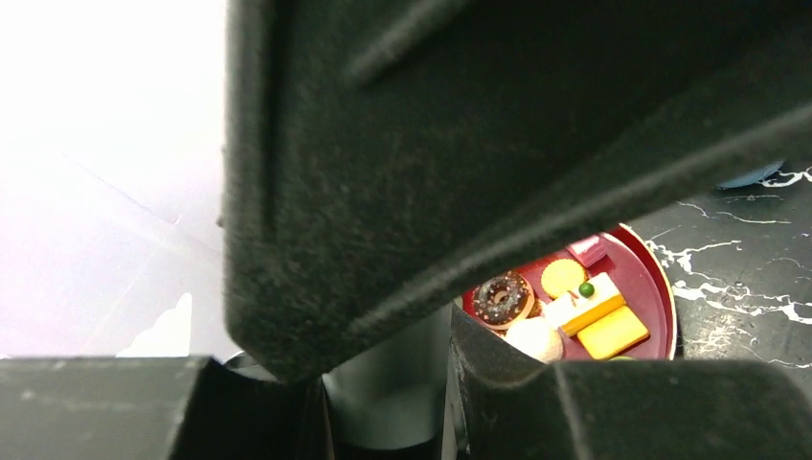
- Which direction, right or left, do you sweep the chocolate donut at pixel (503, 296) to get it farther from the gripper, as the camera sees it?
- right
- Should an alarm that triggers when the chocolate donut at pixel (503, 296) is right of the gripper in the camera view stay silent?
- no
